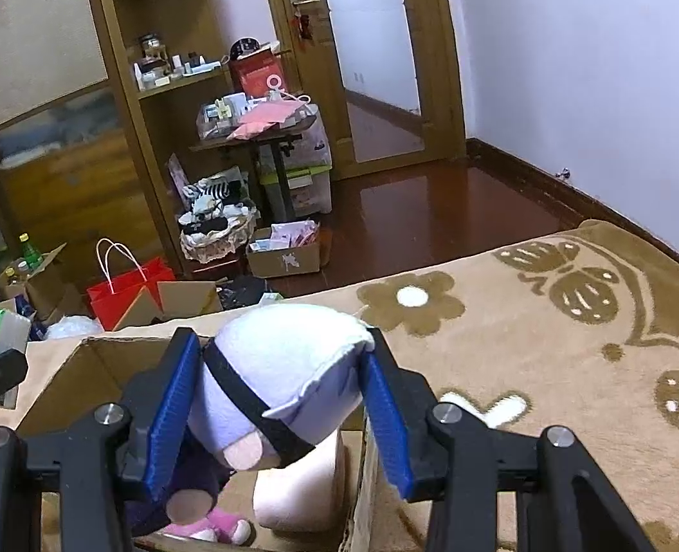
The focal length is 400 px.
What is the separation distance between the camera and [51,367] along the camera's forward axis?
1.370 ft

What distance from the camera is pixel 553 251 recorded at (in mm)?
465

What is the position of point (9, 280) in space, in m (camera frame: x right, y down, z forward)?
(-1.061, 0.044, 0.964)

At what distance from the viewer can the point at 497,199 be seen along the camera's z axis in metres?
1.67

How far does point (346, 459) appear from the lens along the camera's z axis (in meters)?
0.29

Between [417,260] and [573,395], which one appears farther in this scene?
[417,260]

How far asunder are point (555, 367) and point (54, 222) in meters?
1.64

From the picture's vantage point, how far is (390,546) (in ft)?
0.74

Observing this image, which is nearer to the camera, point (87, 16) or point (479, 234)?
point (87, 16)

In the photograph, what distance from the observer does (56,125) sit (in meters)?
1.10

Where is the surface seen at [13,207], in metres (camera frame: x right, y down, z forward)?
(-1.284, -0.246, 1.171)

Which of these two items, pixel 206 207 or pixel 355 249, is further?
pixel 355 249

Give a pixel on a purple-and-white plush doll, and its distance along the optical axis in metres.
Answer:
(280,381), 0.098 metres

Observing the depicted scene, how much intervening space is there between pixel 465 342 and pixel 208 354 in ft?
1.03

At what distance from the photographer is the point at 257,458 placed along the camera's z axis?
0.10m

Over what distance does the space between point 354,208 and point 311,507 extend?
160.8 centimetres

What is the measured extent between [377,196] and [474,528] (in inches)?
72.66

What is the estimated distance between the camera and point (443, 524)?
55 mm
